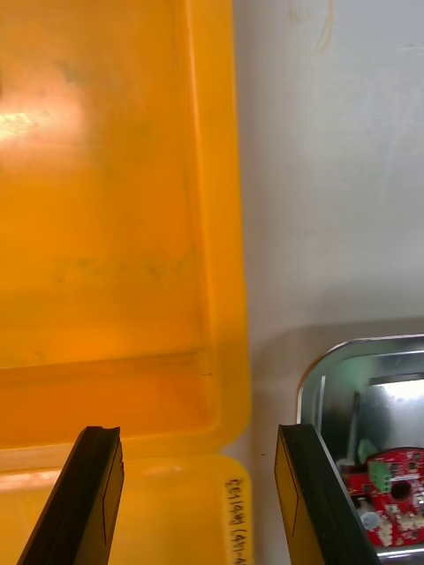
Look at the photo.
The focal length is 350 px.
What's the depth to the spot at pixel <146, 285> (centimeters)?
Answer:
Along the camera's viewing axis, the spot at pixel <146, 285> is 21.5 cm out.
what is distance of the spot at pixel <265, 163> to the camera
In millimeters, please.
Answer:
From where the picture was taken, the spot at pixel <265, 163> is about 196 mm away.
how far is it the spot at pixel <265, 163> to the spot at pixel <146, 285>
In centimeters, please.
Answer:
Going straight from the spot at pixel <265, 163> to the spot at pixel <146, 285> covers 10.1 cm.
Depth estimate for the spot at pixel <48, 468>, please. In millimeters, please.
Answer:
The spot at pixel <48, 468> lies at roughly 176 mm from the camera.
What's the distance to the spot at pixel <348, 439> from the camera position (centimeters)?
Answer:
Relative to the camera, the spot at pixel <348, 439> sits at a depth of 26.8 cm.
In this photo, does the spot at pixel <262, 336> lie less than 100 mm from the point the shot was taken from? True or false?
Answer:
false
